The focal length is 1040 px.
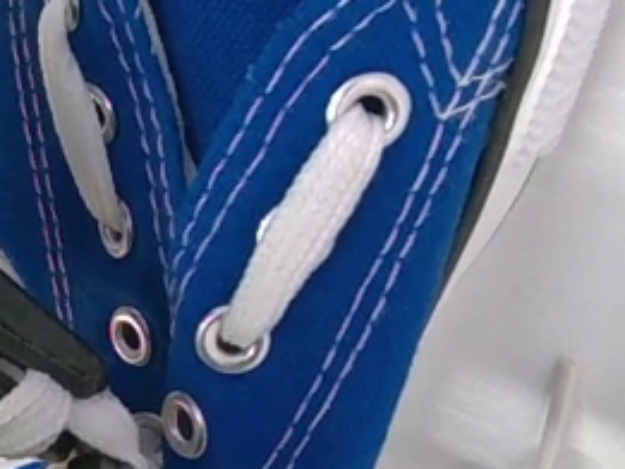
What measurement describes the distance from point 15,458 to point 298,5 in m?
0.067

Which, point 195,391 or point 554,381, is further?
point 554,381

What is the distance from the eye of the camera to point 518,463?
0.186 metres

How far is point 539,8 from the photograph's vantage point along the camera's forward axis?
0.435ft

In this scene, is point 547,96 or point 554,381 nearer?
point 547,96

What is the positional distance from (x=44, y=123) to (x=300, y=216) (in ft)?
0.171

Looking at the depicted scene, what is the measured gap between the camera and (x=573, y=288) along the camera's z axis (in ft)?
0.570

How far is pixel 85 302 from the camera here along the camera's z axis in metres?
0.162

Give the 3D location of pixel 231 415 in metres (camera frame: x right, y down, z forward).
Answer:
(-0.011, 0.024, 0.140)

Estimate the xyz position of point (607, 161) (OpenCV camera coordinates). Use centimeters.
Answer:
(4.1, -1.0, 16.6)

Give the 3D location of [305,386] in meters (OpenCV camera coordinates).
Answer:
(-0.001, 0.020, 0.138)

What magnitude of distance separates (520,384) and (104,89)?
3.31 inches

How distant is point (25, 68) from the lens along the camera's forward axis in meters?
0.157

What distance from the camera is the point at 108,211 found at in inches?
5.96

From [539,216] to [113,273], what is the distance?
0.215ft

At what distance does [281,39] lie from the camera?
12.4 cm

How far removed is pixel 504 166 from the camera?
145 mm

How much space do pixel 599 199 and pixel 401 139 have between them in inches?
1.94

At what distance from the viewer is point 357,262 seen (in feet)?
0.437

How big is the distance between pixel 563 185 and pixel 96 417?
0.258 feet

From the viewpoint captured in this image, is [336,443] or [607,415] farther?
[607,415]
